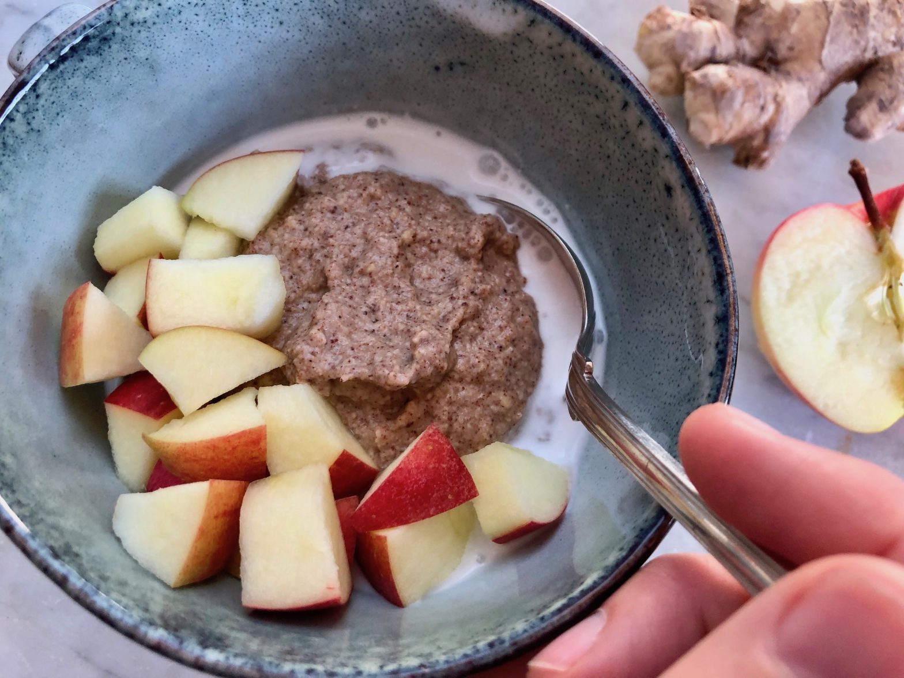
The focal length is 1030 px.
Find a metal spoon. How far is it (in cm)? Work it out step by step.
Position in the image: (642, 443)
Edge pixels: (485, 196), (750, 592)
Size in the image = √((750 - 485)² + (592 - 196)²) = 476 px
Physical size ≈ 10.9 cm
Depth = focal length × physical size / size in the image = 1030 × 10.9 / 476 = 23.6 cm
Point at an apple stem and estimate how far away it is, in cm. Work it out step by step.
Position in the image: (867, 196)
Edge pixels: (852, 160), (881, 232)
Size in the image = √((881 - 852)² + (232 - 160)²) = 78 px
Physical size ≈ 2.2 cm
Depth = focal length × physical size / size in the image = 1030 × 2.2 / 78 = 29.1 cm
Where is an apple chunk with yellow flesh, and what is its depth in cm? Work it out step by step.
Position in the image: (292, 543)
Edge pixels: (290, 471), (296, 609)
Size in the image = √((296 - 290)² + (609 - 471)²) = 138 px
Physical size ≈ 3.3 cm
Depth = focal length × physical size / size in the image = 1030 × 3.3 / 138 = 24.6 cm
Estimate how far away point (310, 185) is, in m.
0.31
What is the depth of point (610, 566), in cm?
23.4
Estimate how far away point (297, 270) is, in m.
0.29
